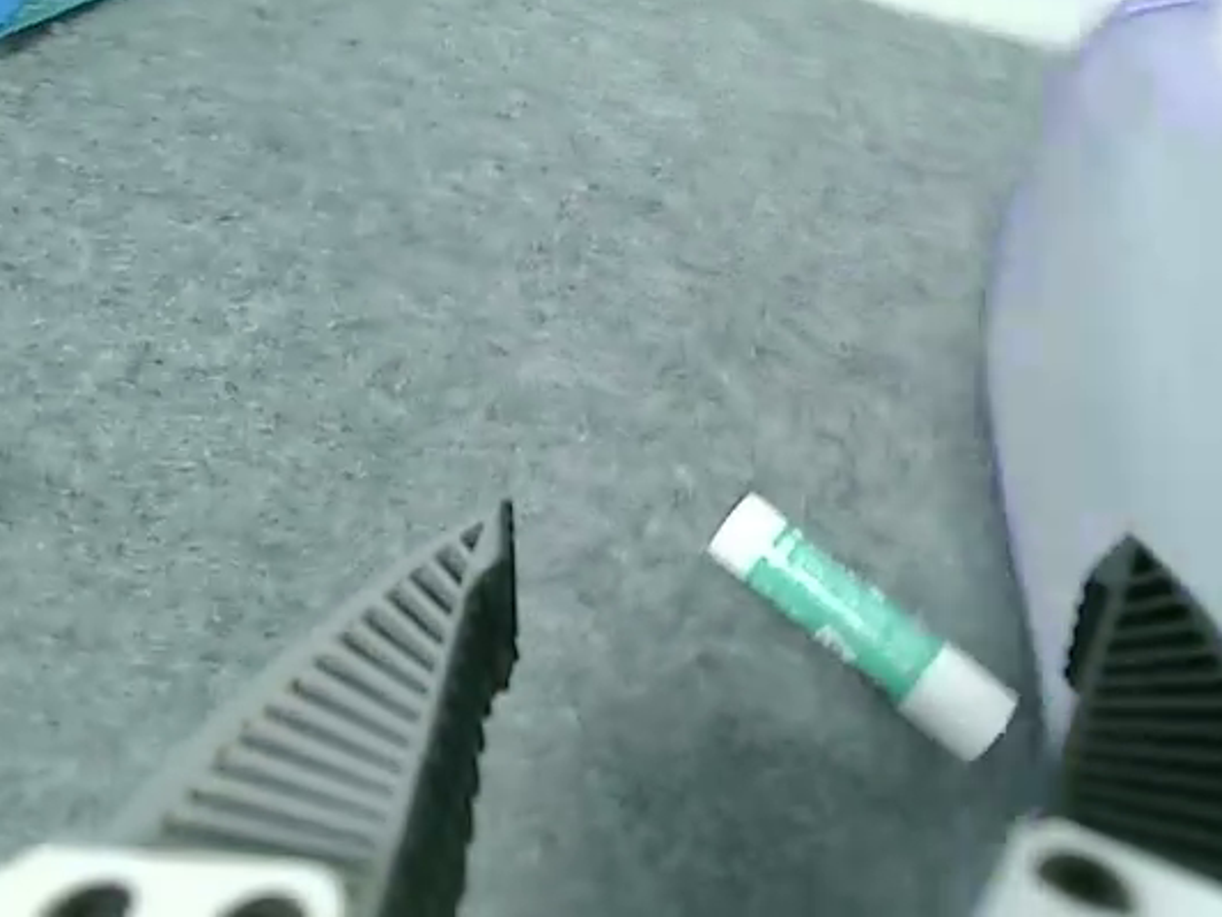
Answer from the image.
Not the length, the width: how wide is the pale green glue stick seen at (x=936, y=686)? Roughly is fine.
~2 centimetres
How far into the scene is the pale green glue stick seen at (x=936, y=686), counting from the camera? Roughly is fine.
~25 centimetres
